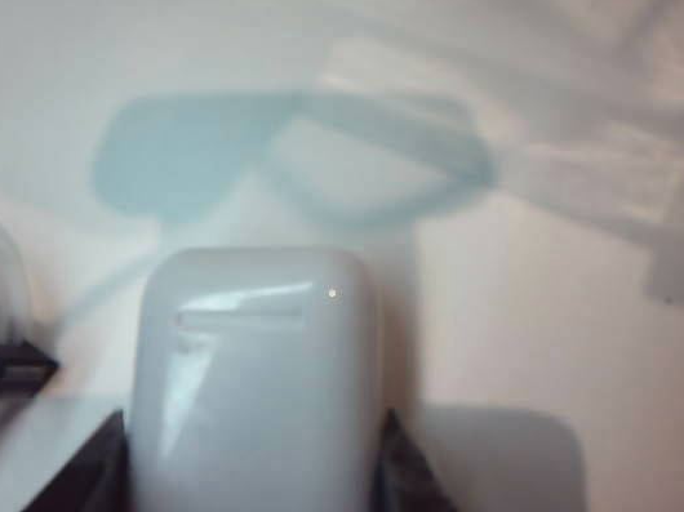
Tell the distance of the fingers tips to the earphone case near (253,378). 1.2 cm
